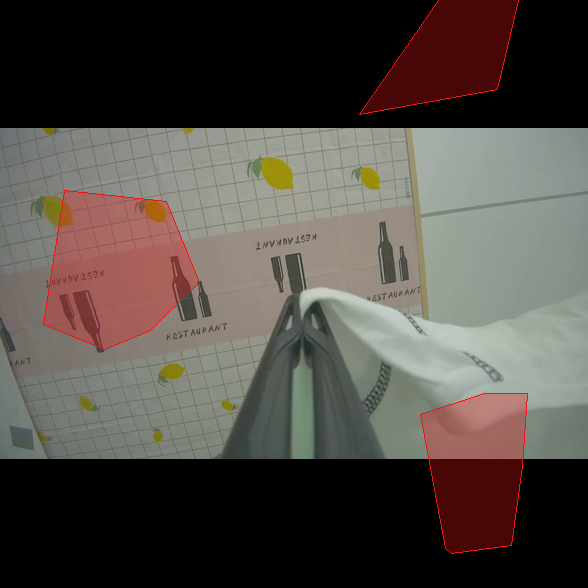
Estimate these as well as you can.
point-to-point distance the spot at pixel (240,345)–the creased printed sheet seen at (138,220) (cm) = 42.4
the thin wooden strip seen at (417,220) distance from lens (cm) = 63.4
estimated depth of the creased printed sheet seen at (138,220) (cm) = 56.5
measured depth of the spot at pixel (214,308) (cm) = 61.4
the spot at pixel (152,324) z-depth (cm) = 60.4
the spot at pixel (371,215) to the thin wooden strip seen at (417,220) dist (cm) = 13.7
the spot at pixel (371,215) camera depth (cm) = 62.2
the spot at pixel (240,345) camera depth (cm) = 63.4
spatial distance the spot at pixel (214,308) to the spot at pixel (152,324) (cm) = 17.5
